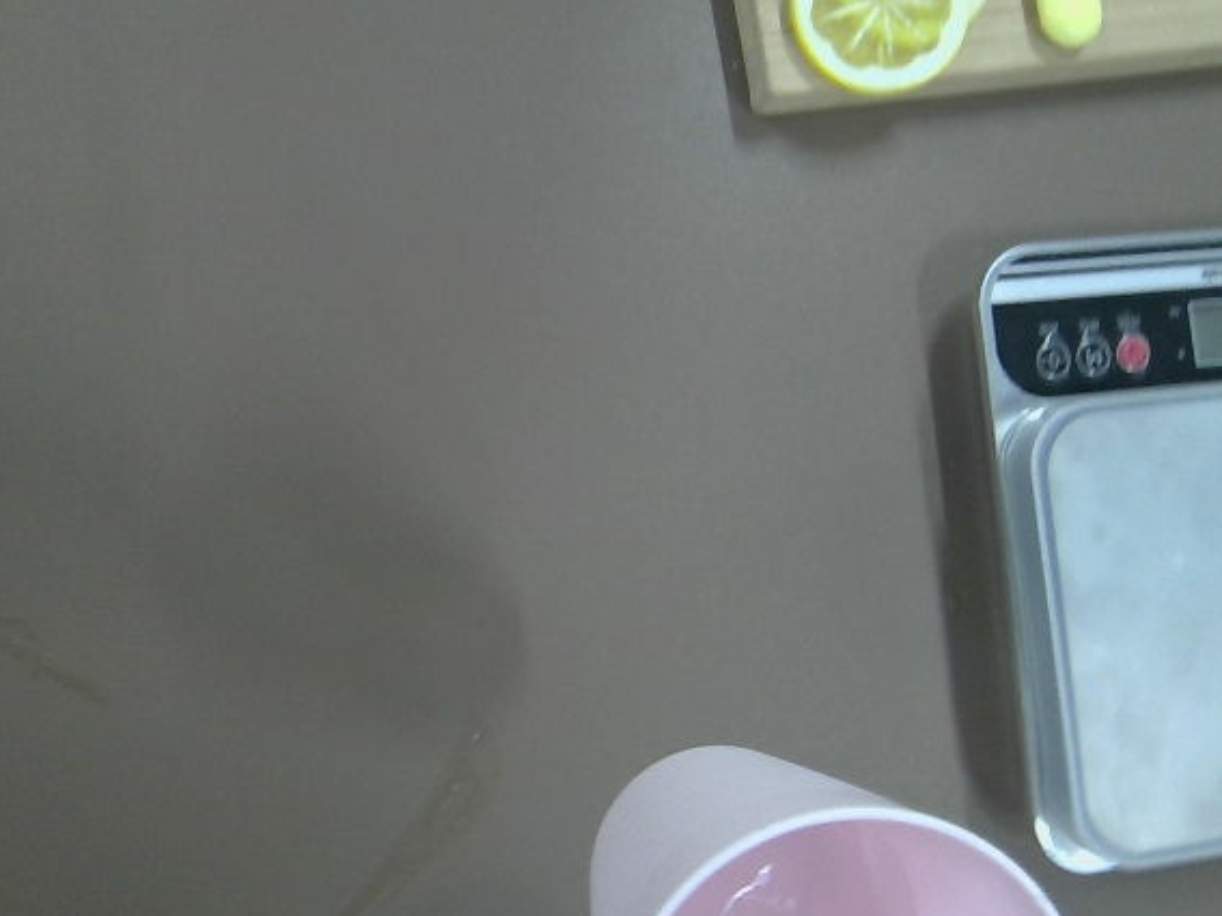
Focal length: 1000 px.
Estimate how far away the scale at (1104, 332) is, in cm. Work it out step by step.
True size ≈ 20.4 cm
Edge pixels: (1104, 240), (1104, 869)
Apparent size = 869 − 240 = 629 px
Distance from the camera = focal length × true size ÷ apparent size = 1000 × 20.4 ÷ 629 = 32.4 cm
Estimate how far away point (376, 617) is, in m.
0.32
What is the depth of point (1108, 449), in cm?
31.4
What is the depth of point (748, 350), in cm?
34.0
